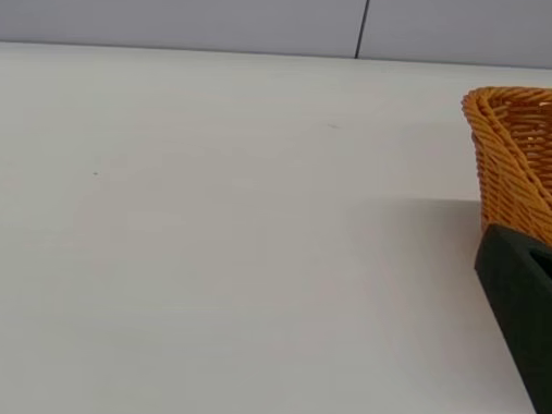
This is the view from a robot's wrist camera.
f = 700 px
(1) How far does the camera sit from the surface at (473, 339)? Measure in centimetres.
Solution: About 43.6 cm.
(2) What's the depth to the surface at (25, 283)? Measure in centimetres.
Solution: About 41.1 cm.
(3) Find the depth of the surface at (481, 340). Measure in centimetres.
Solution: About 43.5 cm.
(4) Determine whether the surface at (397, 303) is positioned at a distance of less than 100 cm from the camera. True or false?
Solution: True.
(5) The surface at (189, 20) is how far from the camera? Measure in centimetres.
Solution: About 71.6 cm.
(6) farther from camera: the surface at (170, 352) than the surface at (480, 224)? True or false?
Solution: False.
